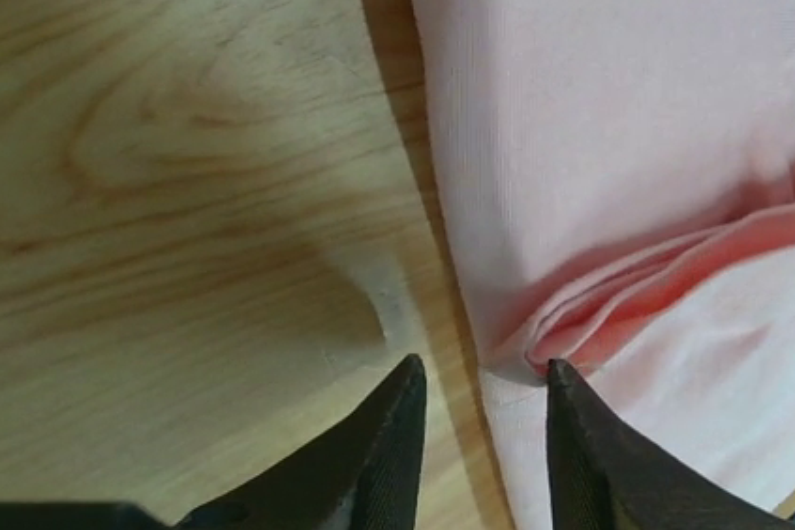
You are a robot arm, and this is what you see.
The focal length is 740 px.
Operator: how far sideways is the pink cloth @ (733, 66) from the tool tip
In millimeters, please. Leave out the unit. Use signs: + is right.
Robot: +50
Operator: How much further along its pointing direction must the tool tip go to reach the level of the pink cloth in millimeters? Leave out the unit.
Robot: 47
